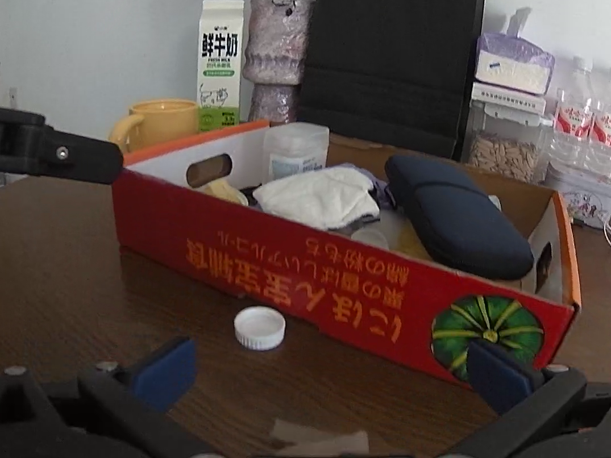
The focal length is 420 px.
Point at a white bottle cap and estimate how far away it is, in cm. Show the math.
Location: (258, 327)
Opposite edges: (235, 329), (285, 329)
Size in pixels = 285 - 235 = 50 px
True size ≈ 3.0 cm
Depth = focal length × true size / size in pixels = 420 × 3.0 / 50 = 25.2 cm
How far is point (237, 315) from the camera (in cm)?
26.3
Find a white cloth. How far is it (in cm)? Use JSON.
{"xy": [333, 196], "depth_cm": 28.2}
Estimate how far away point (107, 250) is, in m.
0.31
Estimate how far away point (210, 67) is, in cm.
62.8
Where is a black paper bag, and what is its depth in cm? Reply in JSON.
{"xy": [397, 22], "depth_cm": 54.8}
